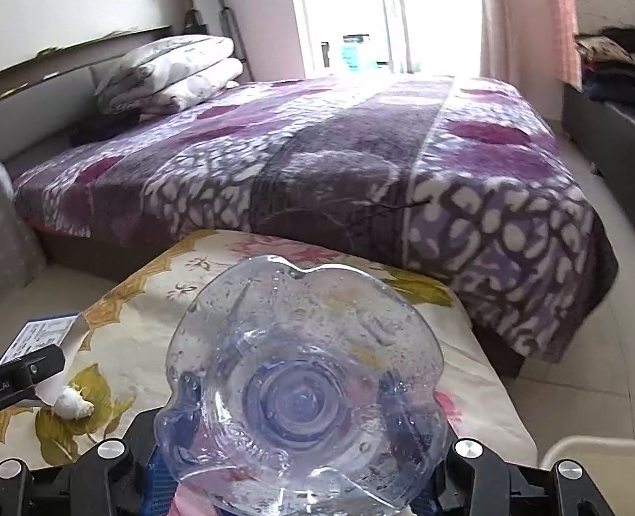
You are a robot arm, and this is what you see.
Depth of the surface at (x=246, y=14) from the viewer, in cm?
227.8 centimeters.
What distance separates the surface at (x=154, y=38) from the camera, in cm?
190.6 centimeters.
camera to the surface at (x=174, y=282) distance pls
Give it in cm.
50.3 centimeters.
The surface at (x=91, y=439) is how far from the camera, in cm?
29.5 centimeters.
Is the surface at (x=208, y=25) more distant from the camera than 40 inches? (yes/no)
Yes.
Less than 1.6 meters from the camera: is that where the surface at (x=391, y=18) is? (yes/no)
No.
